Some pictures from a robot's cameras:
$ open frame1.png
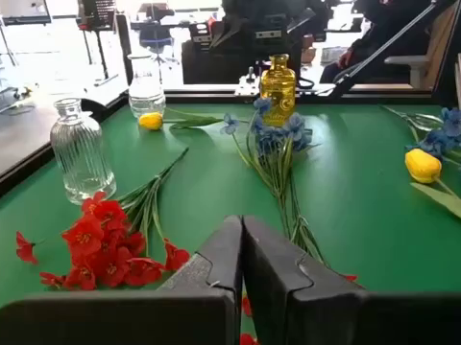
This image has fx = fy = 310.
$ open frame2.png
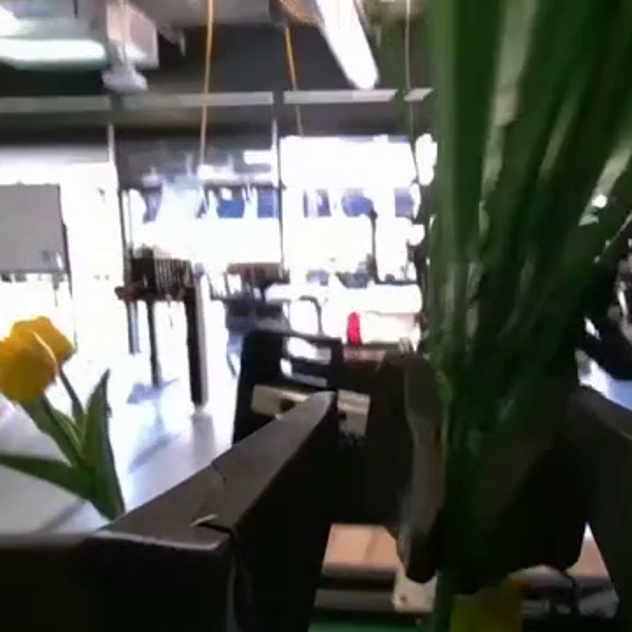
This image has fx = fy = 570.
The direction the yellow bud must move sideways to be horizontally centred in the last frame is right.
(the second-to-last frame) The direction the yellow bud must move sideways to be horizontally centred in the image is left.
